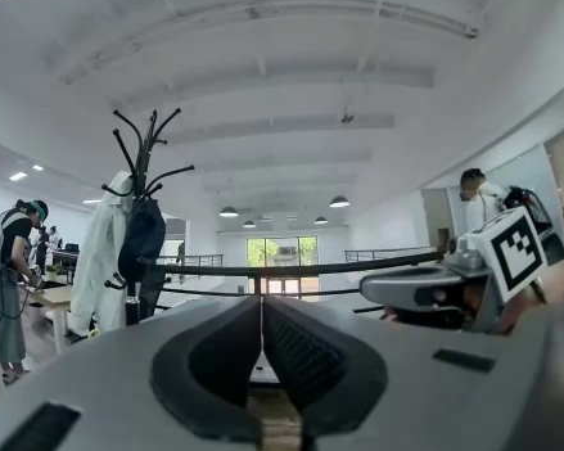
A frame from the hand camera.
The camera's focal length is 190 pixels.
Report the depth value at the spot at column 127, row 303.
Looks like 0.57 m.

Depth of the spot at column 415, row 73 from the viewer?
About 2.26 m from the camera.

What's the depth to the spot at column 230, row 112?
The spot at column 230, row 112 sits about 3.10 m away.

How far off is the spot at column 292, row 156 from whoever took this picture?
It's 4.68 m away.

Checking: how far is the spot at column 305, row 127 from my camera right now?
3.60 m, roughly.

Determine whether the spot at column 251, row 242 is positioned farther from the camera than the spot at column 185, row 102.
yes

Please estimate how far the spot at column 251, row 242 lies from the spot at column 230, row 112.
My estimate is 4.66 m.

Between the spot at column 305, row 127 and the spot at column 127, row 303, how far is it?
My estimate is 3.92 m.

